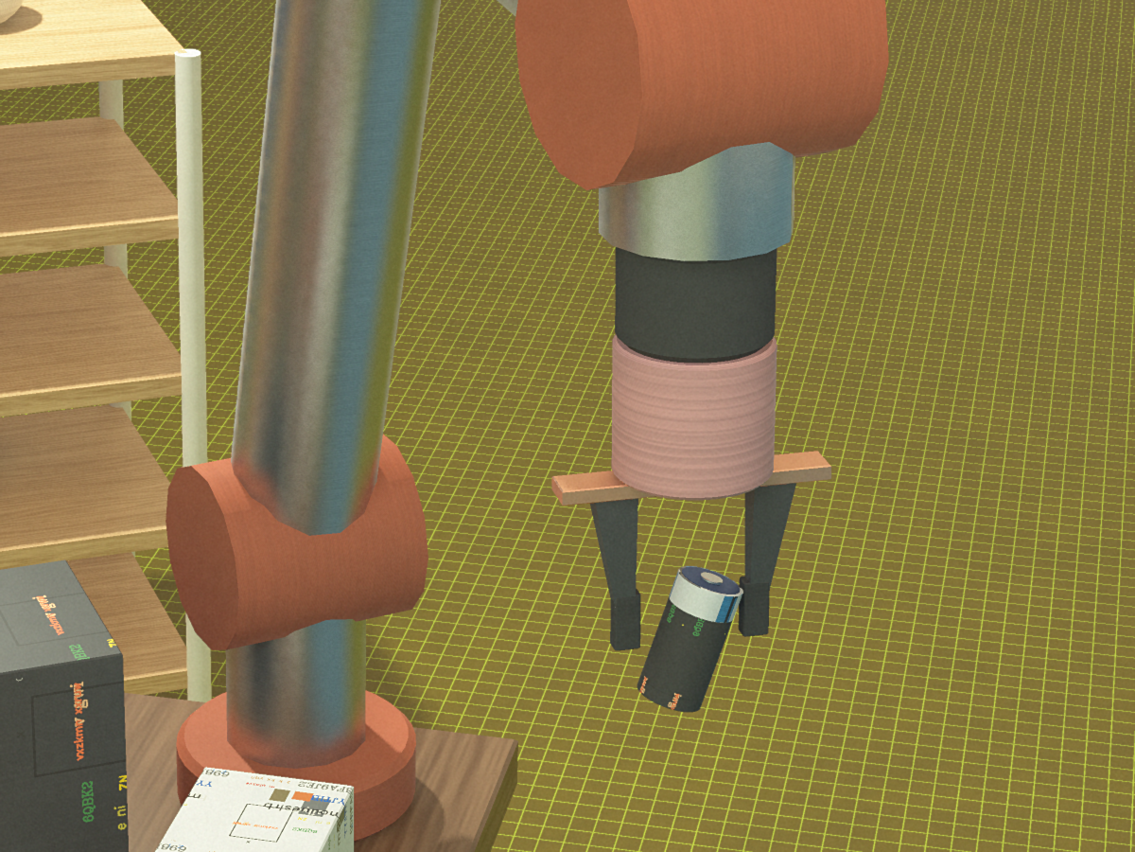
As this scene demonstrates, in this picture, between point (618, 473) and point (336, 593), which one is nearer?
point (618, 473)

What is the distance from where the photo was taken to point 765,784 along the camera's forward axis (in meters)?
2.97

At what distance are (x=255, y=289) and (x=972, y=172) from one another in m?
3.21

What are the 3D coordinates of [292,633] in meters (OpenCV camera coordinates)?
(-0.133, 0.101, 1.533)

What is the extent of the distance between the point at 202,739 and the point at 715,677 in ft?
5.26

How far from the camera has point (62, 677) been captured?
4.629 ft

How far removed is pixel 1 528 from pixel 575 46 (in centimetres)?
171.5

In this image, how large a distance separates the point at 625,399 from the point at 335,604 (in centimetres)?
40.5

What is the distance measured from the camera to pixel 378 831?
157.4cm

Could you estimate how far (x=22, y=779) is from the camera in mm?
1423

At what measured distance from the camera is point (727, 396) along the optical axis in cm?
114.1

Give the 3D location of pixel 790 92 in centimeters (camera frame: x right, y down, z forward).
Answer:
(7.7, -11.5, 109.4)

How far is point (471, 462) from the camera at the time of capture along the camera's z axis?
141.76 inches

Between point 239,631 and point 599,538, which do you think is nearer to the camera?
point 599,538

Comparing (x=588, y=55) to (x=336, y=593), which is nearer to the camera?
(x=588, y=55)

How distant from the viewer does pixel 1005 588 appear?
11.002 feet

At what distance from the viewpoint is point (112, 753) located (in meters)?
1.44

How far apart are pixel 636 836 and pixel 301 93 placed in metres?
1.60

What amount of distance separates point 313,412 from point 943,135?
10.969ft

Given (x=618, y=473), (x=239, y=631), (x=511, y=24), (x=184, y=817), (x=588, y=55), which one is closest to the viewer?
(x=588, y=55)

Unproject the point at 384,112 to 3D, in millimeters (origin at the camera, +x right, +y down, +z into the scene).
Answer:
(-80, -136, 1374)

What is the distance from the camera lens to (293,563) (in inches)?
59.16

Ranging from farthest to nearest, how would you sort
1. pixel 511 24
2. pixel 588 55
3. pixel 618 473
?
pixel 511 24 → pixel 618 473 → pixel 588 55
